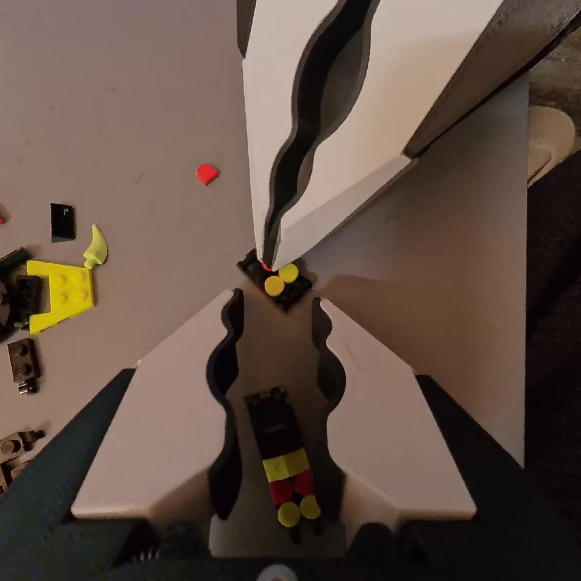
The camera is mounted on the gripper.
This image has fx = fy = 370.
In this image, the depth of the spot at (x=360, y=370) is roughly 9 centimetres.
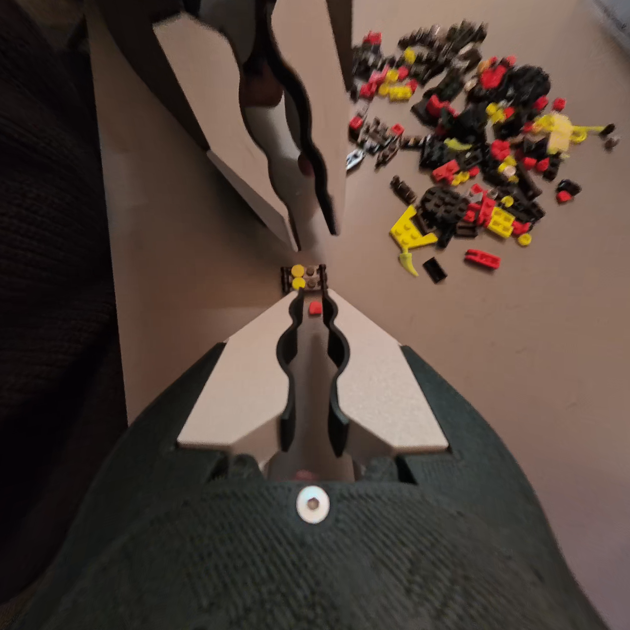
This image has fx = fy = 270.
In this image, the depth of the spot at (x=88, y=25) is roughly 20 centimetres.
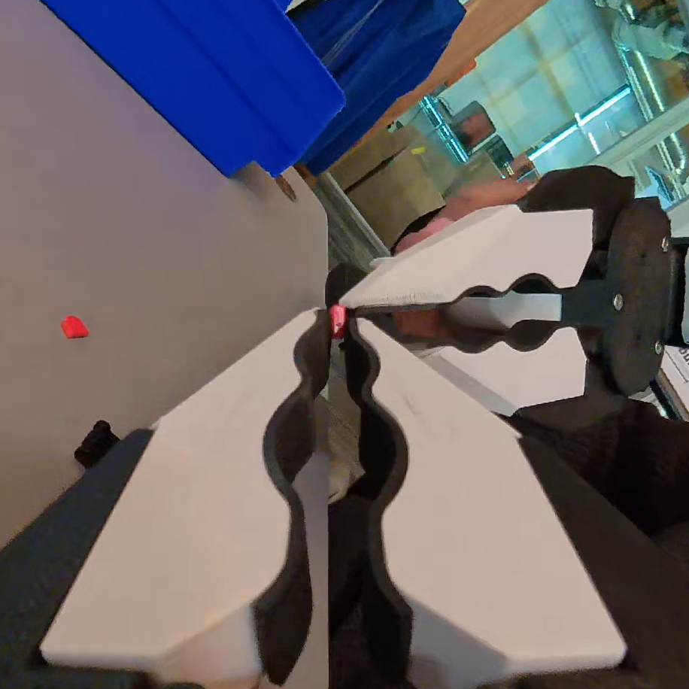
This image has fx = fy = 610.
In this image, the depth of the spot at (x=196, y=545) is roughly 8 centimetres.
